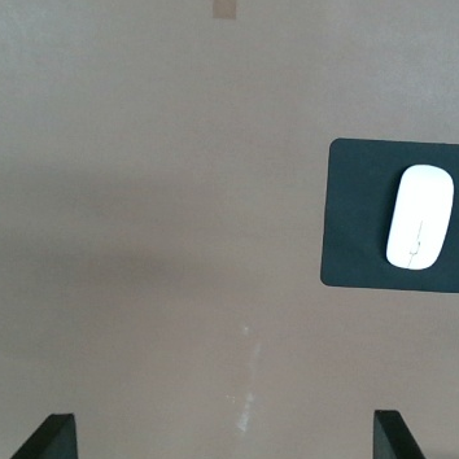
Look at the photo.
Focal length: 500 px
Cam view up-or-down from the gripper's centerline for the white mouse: up
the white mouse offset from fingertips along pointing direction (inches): 14.6
